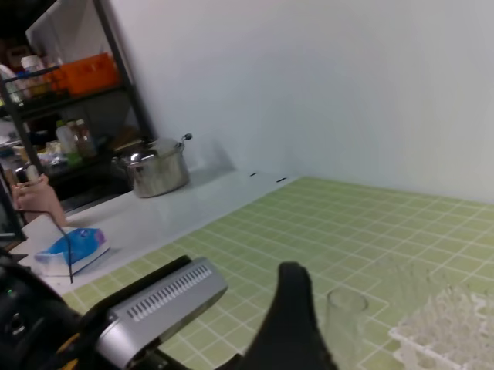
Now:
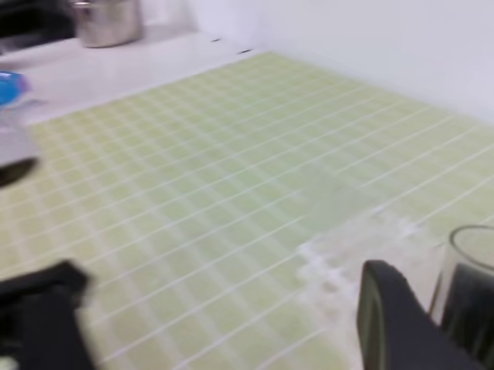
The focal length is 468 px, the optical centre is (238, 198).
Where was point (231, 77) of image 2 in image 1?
[277, 202]
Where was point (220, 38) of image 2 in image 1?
[256, 172]
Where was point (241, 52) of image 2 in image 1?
[278, 181]
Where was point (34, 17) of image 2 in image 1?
[84, 180]
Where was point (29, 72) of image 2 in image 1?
[99, 226]
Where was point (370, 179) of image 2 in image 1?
[430, 270]
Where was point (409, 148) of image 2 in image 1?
[457, 238]
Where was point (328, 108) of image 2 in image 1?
[372, 215]
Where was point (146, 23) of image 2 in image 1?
[189, 170]
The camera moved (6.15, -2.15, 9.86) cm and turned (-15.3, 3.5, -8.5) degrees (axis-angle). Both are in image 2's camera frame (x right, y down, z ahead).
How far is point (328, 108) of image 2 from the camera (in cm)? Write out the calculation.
Same point in image 1: (372, 215)
Lens distortion: small
With the camera's turn undone = (372, 215) rotated by (15.3, -3.5, 8.5) degrees = (349, 107)
Parallax in x = 349 − 328 = 21 px
Pixels from centre = 349 − 238 = 111 px
Depth = (focal length × move right − pixels from centre × move ahead) / parallax = (468 × 6.15 − 111 × 9.86) / 21 = (2878.2 − 1094.46) / 21 = 1783.74 / 21 = 84.9 cm
